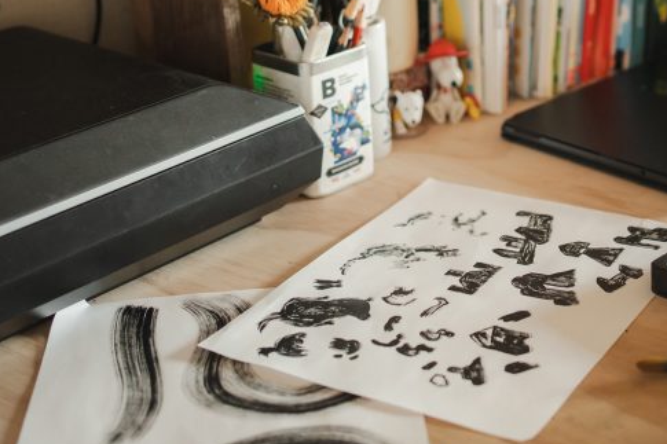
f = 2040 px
> What is the distance between the illustrated card located at x=458, y=305 and the pencil cup located at x=327, y=110, measured point to point? Report lengths in m.
0.19 m
> Checking: how far is the pencil cup located at x=327, y=110 from my camera right now? Report lengths in m.
1.28 m
